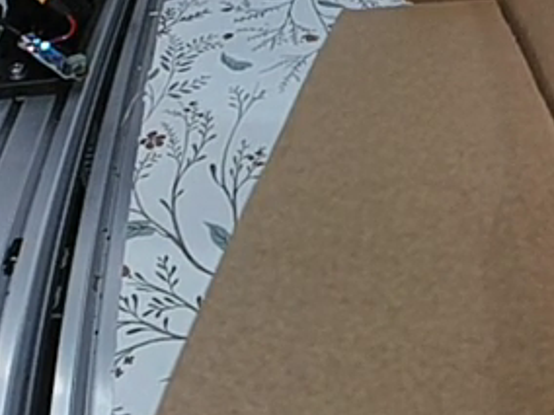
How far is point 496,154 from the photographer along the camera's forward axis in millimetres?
96

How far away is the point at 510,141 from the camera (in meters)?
0.10

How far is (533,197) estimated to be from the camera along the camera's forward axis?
0.08m

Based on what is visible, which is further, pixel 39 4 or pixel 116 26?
pixel 116 26

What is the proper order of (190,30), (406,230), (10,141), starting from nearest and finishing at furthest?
(406,230) < (10,141) < (190,30)

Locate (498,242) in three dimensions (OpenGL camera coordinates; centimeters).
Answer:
(2.7, -0.4, -7.7)

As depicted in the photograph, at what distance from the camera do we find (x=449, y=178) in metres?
0.09

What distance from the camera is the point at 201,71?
41.4 centimetres

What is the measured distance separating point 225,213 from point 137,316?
0.07m

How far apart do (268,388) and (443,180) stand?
0.04 metres

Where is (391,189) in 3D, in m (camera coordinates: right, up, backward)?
(0.016, 0.002, -0.092)

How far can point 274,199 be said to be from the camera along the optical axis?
0.310 ft

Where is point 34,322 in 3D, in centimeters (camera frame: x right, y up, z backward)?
(-10.6, -4.9, -27.3)

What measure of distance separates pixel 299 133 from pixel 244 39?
0.35 m

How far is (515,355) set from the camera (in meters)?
0.06

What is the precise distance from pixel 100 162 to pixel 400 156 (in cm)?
28.1

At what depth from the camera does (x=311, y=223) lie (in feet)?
0.29

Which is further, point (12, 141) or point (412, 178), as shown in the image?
point (12, 141)

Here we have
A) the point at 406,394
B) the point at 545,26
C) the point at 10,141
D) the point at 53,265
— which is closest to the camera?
the point at 406,394

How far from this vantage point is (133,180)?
1.099ft

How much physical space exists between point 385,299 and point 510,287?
0.046 feet

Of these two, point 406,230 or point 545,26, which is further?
point 545,26

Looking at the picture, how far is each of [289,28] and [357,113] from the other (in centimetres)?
35.5
